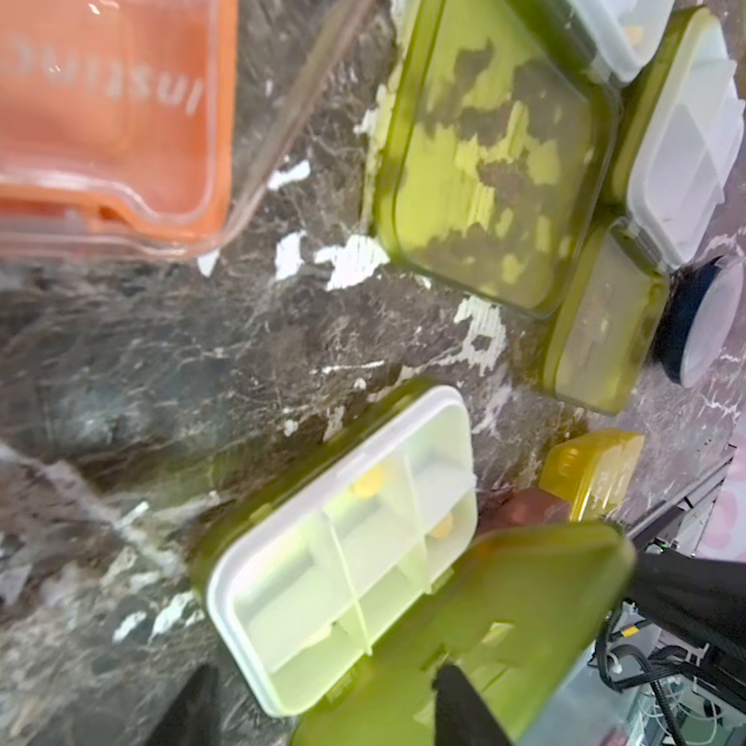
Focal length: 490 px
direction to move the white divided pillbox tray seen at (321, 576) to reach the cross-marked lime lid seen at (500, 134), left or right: right
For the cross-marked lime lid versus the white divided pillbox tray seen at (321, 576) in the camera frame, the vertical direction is up.
